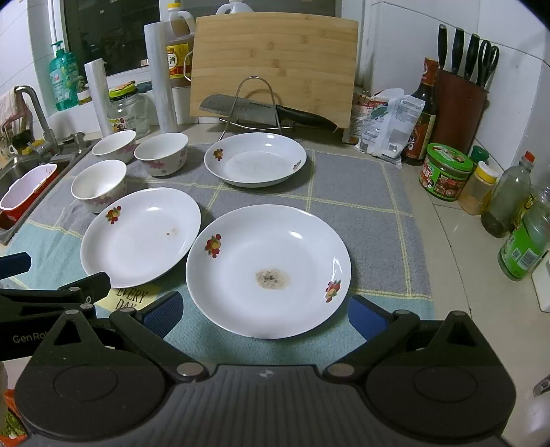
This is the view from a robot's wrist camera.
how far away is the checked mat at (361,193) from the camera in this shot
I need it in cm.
41 cm.

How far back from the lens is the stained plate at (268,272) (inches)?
Maybe 11 in.

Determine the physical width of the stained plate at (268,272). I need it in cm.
The stained plate at (268,272): about 18 cm.

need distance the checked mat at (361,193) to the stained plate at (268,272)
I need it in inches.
The distance is about 9 in.

